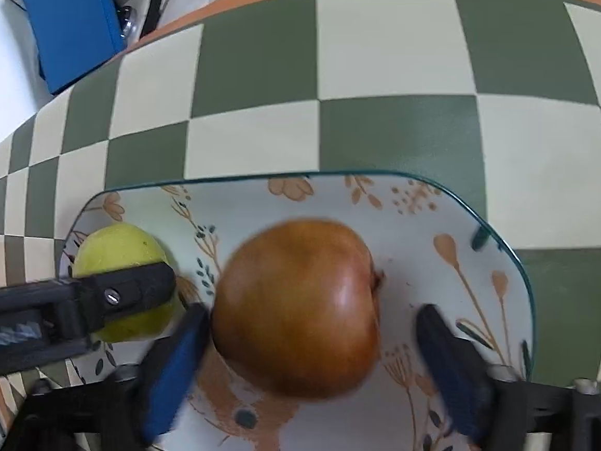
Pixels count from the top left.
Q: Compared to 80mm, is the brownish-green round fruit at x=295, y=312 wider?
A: no
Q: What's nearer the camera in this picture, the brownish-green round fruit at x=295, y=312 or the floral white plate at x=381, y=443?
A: the brownish-green round fruit
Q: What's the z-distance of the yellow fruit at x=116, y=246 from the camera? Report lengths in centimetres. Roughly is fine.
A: 13cm
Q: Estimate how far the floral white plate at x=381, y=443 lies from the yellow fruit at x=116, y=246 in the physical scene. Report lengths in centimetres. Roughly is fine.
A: 16cm
